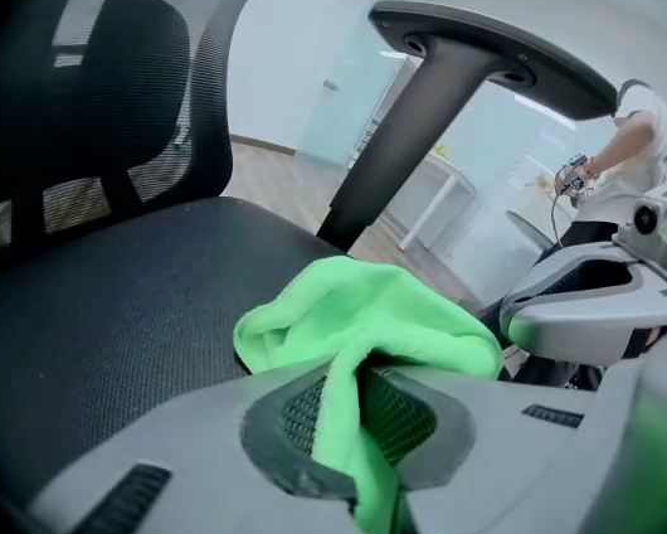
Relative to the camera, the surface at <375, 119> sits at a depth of 235.1 centimeters.
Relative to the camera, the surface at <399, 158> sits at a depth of 16.3 centimeters.
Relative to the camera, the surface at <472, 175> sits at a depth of 141.3 centimeters.
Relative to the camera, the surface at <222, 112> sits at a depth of 20.3 centimeters.
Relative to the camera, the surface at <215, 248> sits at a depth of 17.2 centimeters.
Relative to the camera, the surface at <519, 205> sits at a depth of 112.7 centimeters.
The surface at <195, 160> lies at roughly 22.9 centimeters from the camera.
